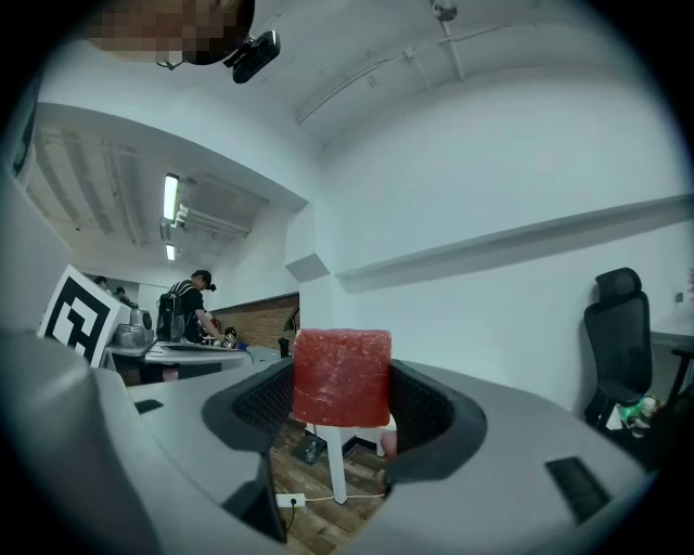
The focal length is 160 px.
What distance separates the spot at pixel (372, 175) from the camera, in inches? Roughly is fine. 47 in
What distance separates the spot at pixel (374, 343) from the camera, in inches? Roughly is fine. 4 in
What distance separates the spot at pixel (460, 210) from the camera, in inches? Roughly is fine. 31 in
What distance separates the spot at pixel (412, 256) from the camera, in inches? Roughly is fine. 39 in
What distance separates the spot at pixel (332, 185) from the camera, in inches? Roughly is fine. 57 in
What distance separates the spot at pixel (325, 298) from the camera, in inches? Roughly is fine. 49 in
